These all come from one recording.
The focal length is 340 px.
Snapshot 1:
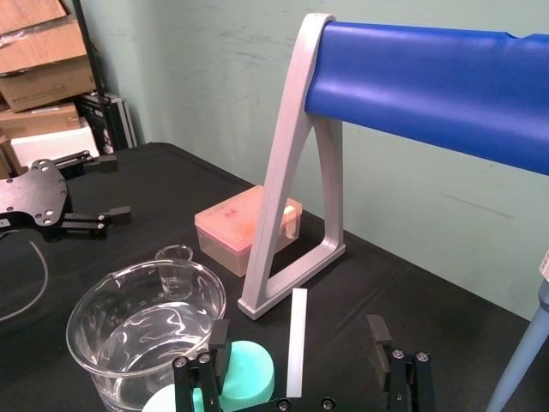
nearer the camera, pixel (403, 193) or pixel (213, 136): pixel (403, 193)
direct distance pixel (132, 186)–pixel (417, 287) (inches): 19.0
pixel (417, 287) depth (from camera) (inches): 15.4
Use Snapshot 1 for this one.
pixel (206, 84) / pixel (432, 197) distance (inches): 29.8
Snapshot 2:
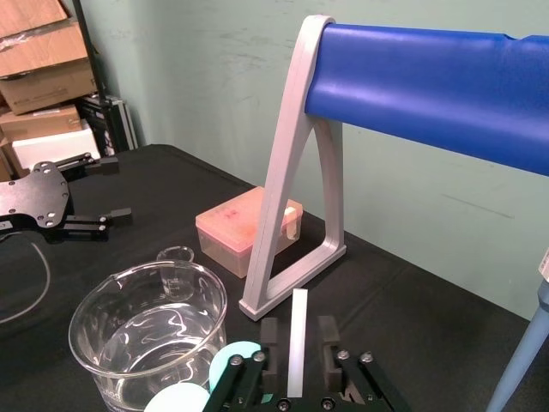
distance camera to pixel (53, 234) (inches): 11.9
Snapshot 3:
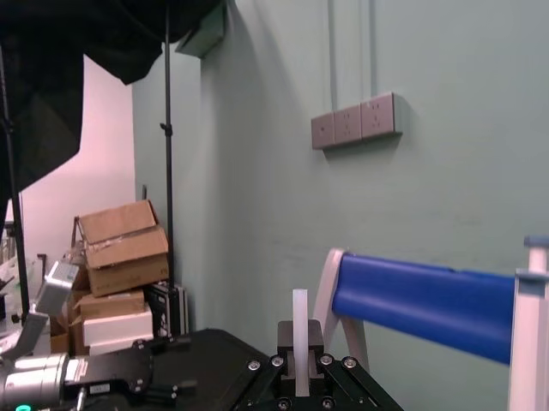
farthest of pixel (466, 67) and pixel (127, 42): pixel (127, 42)
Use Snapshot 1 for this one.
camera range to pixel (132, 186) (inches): 23.3
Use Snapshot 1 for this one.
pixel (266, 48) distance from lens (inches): 32.4
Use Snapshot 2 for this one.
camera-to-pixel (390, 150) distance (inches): 27.0
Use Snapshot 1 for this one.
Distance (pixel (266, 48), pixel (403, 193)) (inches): 18.9
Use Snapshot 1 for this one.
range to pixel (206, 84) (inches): 41.6
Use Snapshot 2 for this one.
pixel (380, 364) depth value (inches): 12.2
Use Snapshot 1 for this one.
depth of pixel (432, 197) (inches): 25.9
